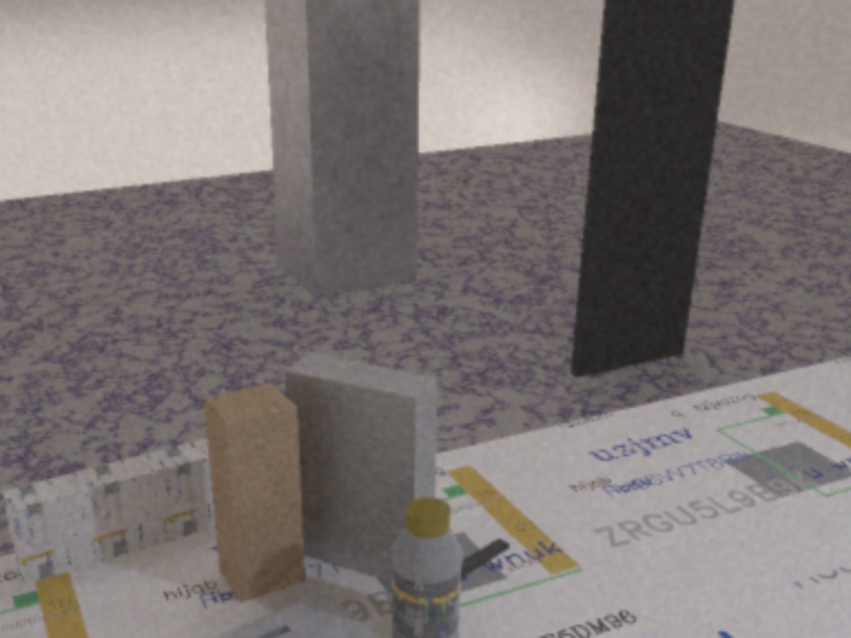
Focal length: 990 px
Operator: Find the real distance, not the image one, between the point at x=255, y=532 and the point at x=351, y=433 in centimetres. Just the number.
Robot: 10.0
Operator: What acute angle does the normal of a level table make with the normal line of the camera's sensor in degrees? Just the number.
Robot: 68
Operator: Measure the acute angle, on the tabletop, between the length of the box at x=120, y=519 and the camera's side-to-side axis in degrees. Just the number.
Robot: 33
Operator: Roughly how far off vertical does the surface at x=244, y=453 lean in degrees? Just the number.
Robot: 0
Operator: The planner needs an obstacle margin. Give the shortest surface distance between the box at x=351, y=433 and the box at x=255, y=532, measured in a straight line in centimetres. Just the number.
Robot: 0.9
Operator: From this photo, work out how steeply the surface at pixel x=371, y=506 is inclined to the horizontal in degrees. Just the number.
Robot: 90
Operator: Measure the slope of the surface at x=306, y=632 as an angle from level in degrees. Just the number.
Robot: 0
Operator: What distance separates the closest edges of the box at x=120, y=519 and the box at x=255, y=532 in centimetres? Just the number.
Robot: 6.0
